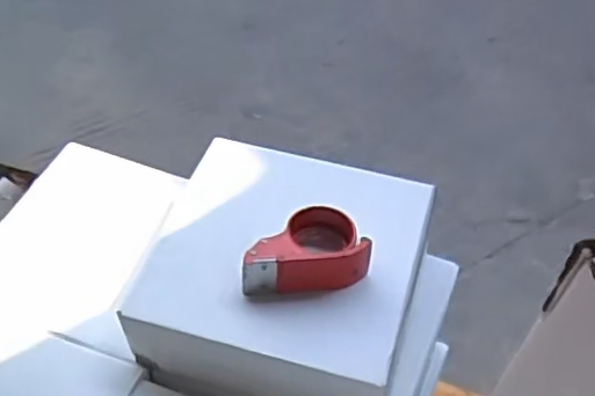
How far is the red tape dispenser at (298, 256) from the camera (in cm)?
80.2
